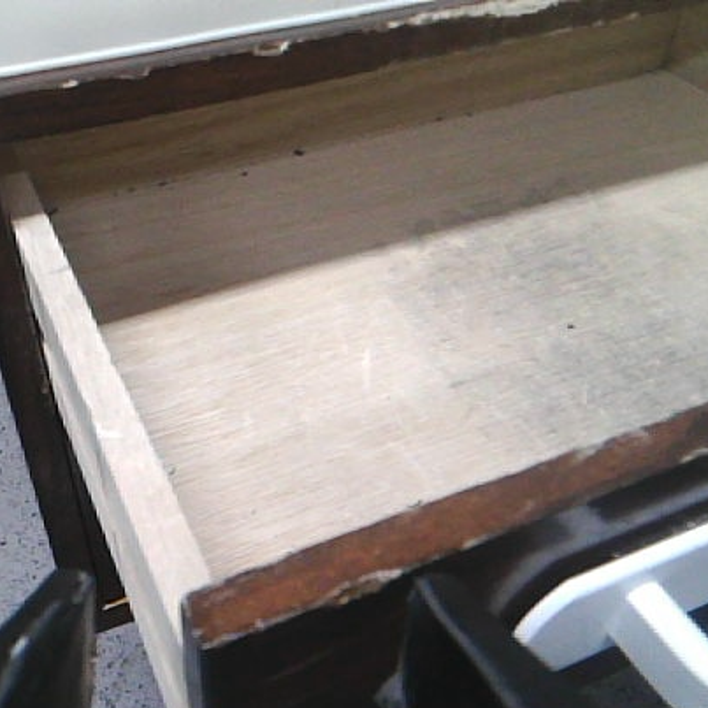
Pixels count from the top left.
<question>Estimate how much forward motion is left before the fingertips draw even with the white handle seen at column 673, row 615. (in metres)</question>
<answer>0.026 m</answer>
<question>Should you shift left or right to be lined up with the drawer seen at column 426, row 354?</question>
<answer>right</answer>
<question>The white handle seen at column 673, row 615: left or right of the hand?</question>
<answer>right</answer>
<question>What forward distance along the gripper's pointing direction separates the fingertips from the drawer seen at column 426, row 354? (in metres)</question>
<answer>0.149 m</answer>
